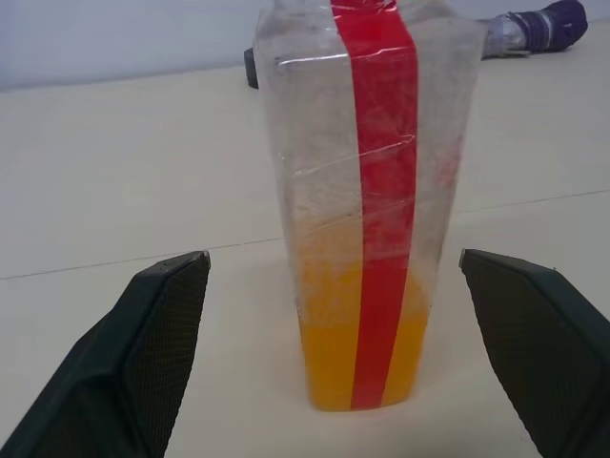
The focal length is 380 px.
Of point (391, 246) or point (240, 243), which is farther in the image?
point (240, 243)

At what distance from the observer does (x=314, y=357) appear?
125 millimetres

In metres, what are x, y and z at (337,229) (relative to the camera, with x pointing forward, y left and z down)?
(0.096, -0.007, 0.000)

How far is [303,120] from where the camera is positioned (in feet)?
0.271

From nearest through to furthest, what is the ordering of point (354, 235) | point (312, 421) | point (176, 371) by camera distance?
point (176, 371) < point (354, 235) < point (312, 421)

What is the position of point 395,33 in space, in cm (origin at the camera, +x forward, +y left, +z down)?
(7.9, -1.8, -4.2)

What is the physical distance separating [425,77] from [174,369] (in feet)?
0.262

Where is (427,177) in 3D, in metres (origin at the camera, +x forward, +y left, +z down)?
(0.092, -0.029, -0.013)

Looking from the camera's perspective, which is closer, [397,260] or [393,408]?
[397,260]

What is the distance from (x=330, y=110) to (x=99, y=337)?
6.2cm

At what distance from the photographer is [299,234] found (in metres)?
0.098

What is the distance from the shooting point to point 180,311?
3.11 inches

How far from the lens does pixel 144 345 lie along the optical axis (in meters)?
0.063

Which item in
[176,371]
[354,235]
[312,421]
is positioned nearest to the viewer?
[176,371]

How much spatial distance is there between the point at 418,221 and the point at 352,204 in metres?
0.019

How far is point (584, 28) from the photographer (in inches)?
17.83

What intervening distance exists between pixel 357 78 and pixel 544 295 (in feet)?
0.183

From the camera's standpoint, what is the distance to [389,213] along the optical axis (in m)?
0.094

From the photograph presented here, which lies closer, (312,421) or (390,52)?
(390,52)

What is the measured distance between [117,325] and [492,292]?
0.081 m

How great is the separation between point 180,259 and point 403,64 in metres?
0.069

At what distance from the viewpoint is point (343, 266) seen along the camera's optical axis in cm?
10.2

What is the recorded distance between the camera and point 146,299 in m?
0.069
